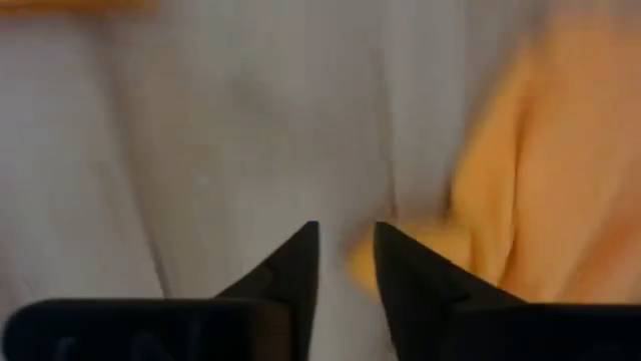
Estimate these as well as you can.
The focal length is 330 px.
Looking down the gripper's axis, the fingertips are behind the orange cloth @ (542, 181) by 0.09 metres.
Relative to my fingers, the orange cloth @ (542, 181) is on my right.
